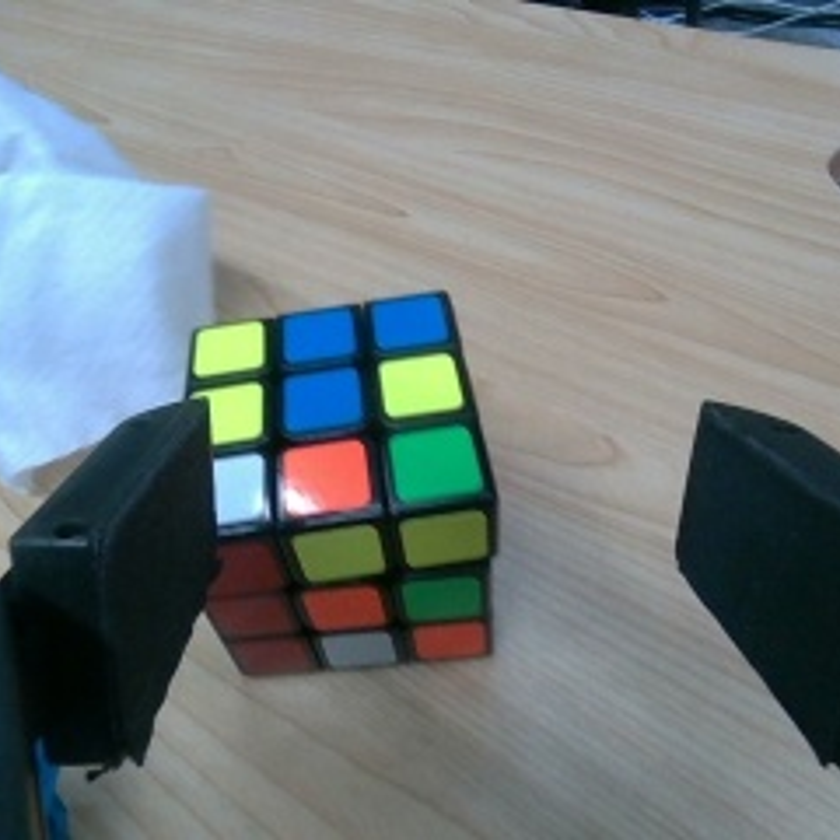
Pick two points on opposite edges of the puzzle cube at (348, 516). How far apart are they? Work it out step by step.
Physical size ≈ 7.6 cm
Endpoints: (329, 308), (362, 667)
Size in the image = √((362 - 329)² + (667 - 308)²) = 361 px
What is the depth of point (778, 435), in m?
0.08
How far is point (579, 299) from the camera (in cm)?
23.8
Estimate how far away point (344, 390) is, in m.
0.14
